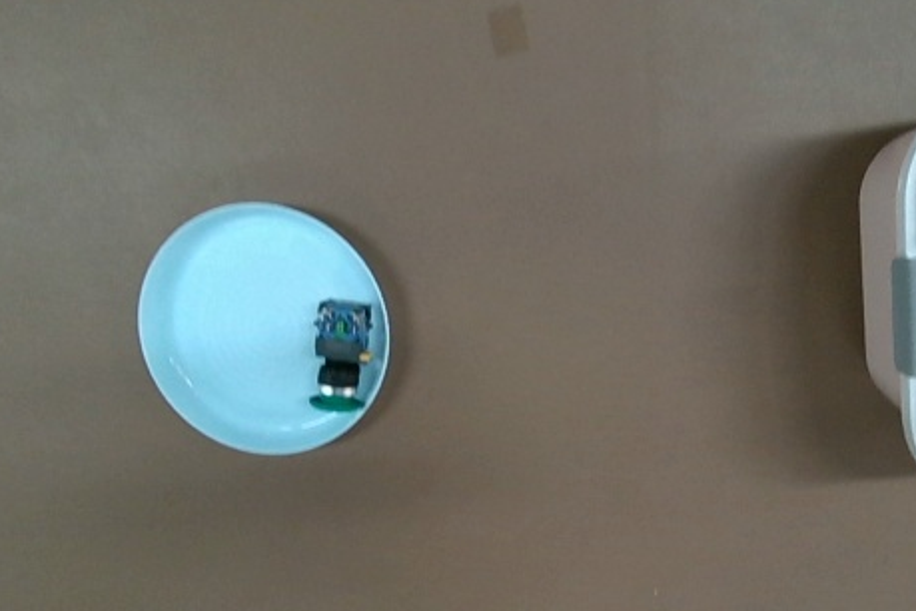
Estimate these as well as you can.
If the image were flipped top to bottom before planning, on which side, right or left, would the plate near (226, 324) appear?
Left
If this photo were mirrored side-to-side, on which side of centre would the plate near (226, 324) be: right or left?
Right
